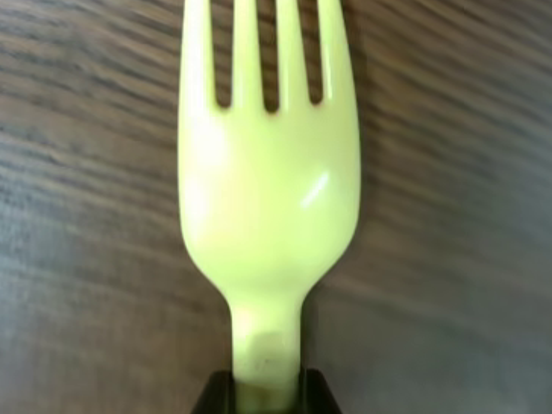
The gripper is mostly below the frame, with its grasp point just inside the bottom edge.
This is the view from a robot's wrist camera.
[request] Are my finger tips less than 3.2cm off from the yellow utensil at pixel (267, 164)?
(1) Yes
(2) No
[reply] (2) No
